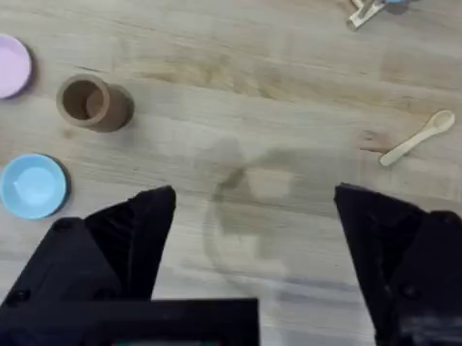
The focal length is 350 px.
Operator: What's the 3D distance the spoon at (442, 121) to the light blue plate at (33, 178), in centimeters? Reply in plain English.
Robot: Going straight from the spoon at (442, 121) to the light blue plate at (33, 178) covers 51.2 cm.
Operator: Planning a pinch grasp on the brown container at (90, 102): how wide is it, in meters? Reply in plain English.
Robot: The width of the brown container at (90, 102) is 0.054 m.
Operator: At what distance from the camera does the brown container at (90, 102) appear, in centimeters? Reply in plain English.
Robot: Measured from the camera, the brown container at (90, 102) is 42.2 cm away.
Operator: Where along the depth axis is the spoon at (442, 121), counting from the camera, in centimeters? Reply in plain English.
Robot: In camera coordinates, the spoon at (442, 121) has a depth of 44.4 cm.
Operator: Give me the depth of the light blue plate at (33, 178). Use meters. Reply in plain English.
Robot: From the lens, the light blue plate at (33, 178) is about 0.429 m away.
